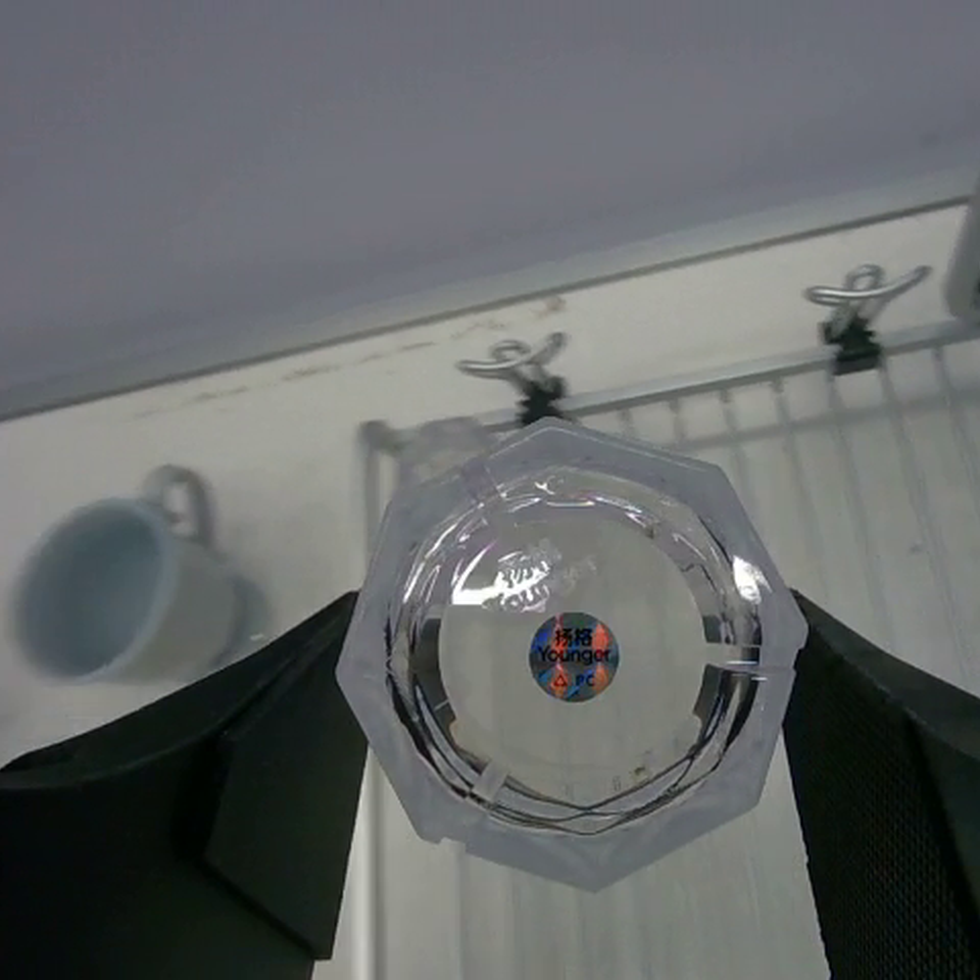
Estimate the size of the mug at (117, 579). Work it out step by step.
Real size ≈ 8.6 cm
Opposite edges: (92, 505), (152, 679)
Size in the image = √((152 − 92)² + (679 − 505)²) = 184 px
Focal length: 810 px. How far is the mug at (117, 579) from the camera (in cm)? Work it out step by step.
Depth = focal length × real size ÷ size in the image = 810 × 8.6 ÷ 184 = 37.9 cm
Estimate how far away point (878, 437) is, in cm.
39.7
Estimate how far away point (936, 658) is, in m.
0.355
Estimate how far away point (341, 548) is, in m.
0.445
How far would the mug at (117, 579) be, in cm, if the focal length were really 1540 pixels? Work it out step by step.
Depth = focal length × real size ÷ size in the image = 1540 × 8.6 ÷ 184 = 72.0 cm
